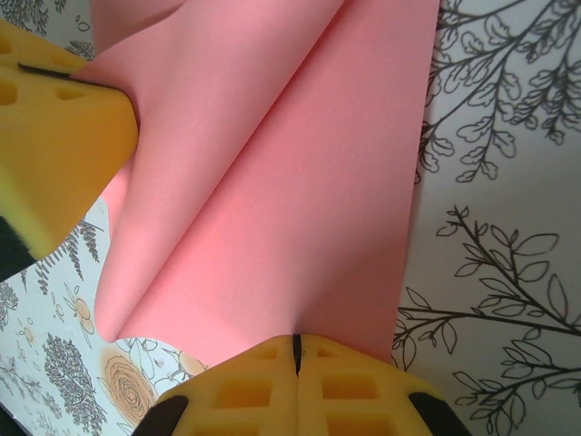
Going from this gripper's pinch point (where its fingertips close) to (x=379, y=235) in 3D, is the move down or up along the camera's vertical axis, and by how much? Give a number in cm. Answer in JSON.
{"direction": "up", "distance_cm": 3.2}

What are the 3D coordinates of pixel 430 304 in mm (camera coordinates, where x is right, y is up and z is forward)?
(28, -18, 72)

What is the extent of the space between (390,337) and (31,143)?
82 millimetres

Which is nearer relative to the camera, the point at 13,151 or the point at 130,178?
the point at 13,151

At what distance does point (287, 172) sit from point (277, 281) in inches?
1.11

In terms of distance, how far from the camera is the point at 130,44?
8.1 centimetres

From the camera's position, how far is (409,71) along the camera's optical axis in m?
0.062

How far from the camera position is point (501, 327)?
66 mm

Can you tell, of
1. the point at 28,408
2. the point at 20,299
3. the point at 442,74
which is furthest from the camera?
the point at 28,408

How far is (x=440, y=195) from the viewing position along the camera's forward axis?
6.6cm

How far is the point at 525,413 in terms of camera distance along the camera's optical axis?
0.068 meters

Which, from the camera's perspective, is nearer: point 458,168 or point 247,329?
point 458,168

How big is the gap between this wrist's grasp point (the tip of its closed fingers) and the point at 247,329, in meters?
0.016

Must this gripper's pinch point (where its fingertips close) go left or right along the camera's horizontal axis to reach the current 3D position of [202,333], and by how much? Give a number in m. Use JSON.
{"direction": "left", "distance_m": 0.029}

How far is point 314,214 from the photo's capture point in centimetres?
7.9

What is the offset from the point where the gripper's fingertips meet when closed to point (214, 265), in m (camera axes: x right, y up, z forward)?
(-0.023, 0.022, 0.006)

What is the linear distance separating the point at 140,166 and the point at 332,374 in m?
0.065

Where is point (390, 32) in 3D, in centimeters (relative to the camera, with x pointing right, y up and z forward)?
(1.7, 3.3, 6.2)

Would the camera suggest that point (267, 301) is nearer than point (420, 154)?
No

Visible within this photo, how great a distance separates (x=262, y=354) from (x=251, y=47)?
6.3cm

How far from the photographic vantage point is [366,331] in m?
0.081

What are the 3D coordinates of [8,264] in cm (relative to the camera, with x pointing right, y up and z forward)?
(-6.1, -1.0, 7.6)

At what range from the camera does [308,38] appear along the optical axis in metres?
0.064

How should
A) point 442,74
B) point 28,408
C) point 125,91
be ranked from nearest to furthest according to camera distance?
point 442,74, point 125,91, point 28,408

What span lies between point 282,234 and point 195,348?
57 millimetres

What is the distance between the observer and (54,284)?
16.8 cm

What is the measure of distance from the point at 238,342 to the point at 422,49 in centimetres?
8.7
